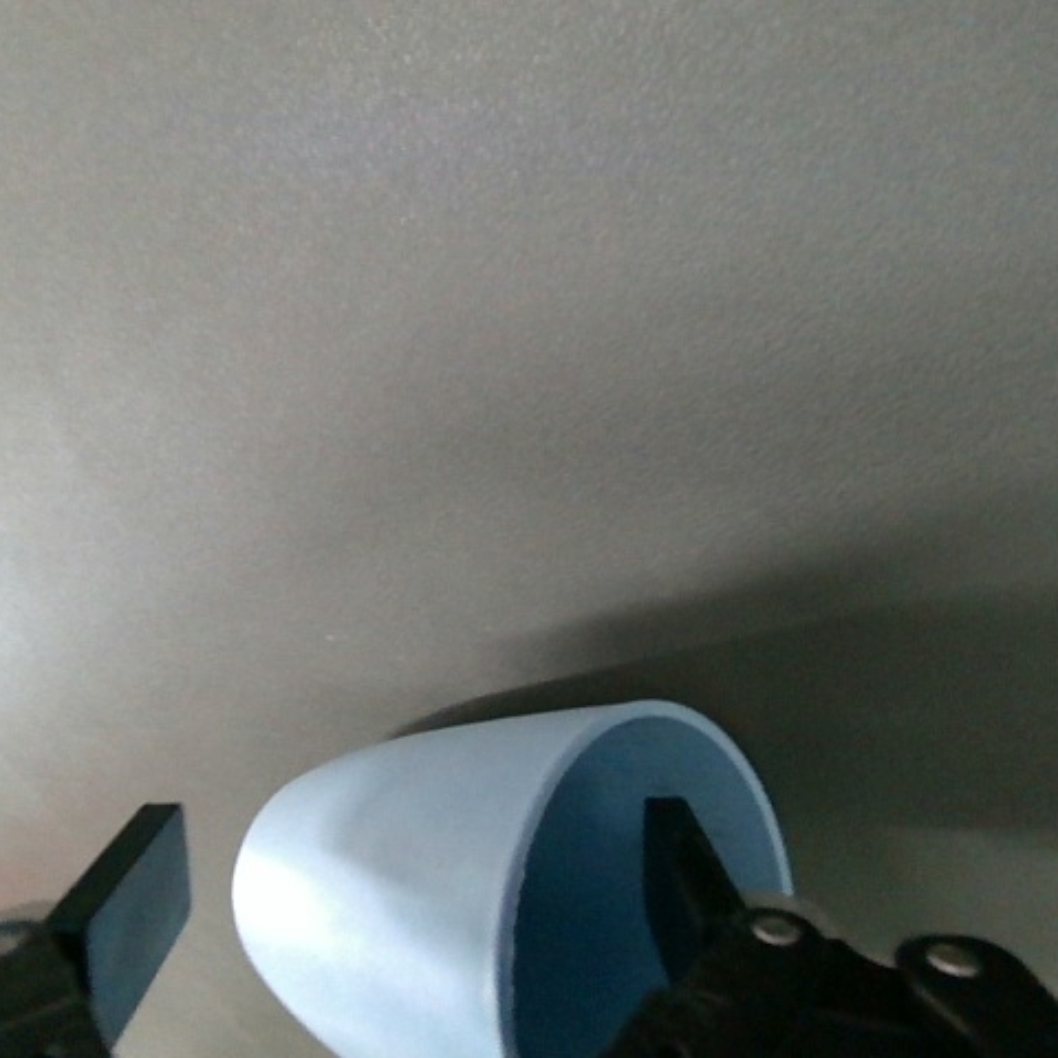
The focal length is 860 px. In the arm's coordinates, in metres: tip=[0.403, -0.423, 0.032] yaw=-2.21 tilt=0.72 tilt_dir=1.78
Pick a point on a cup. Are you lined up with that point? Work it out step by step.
Cup: pixel (424, 884)
Where the gripper would land if lowered vertically: (418, 861)
Error right in the image ≈ 0.014 m
Error up in the image ≈ 0.024 m (measured parallel to the ground, though from here the point appears below the landing spot)
Image right, in the arm's axes = (cos(yaw), sin(yaw)) = (cos(-2.21), sin(-2.21)) = (-0.597, -0.803)
Image up, in the arm's axes = (-sin(yaw), cos(yaw)) = (0.803, -0.597)
Move = error right × image right + error up × image up = 0.014 × (-0.597, -0.803) + 0.024 × (0.803, -0.597) = (0.011, -0.026) m
Target = tip + move = (0.403, -0.423) + (0.011, -0.026) = (0.414, -0.449) m
Distance to move = √(0.011² + (-0.026)²) = 0.028 m
Lined up (within 0.02 m)? 0.028 ≥ 0.02, so no
